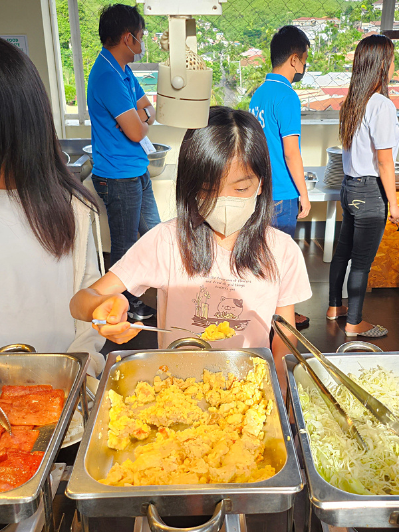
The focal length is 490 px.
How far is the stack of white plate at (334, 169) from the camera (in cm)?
416.8
